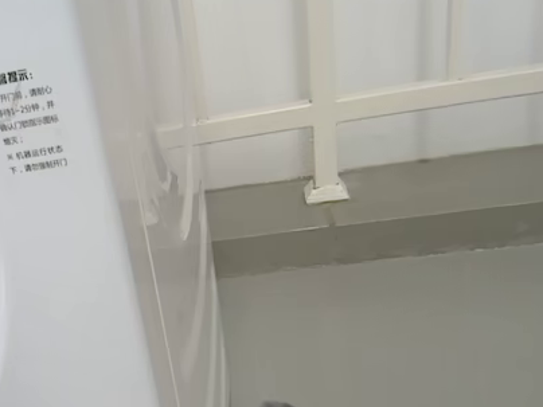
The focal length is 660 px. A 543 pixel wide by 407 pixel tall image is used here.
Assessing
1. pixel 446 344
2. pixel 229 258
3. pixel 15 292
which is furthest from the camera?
pixel 229 258

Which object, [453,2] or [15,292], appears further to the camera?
[453,2]

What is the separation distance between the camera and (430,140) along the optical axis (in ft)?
3.910

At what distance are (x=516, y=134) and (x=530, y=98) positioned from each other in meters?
0.058

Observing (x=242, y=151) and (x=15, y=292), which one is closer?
(x=15, y=292)

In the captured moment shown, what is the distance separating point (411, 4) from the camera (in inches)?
42.05

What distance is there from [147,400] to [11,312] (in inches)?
3.63

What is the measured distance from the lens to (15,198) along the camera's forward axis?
305 millimetres

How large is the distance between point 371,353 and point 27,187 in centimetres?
64.4

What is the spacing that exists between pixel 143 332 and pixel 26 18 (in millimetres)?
165

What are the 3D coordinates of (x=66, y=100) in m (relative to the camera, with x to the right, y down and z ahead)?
(-0.090, -0.047, 0.290)

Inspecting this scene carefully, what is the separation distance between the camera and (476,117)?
118.0 centimetres

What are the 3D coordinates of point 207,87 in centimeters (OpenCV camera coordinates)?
(-10.2, -17.9, 106.8)

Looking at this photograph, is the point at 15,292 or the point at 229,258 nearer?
the point at 15,292

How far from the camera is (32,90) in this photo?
0.942 ft

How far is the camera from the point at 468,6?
1.076 metres

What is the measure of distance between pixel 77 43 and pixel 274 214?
835 millimetres

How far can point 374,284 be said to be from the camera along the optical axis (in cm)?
101.7

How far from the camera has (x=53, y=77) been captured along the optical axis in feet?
0.938

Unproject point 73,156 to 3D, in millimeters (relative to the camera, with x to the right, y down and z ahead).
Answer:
(-91, -23, 300)

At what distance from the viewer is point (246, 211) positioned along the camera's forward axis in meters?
1.131

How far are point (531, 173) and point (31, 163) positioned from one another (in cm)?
96.4

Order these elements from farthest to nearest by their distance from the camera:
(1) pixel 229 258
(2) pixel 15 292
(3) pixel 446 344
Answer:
(1) pixel 229 258, (3) pixel 446 344, (2) pixel 15 292
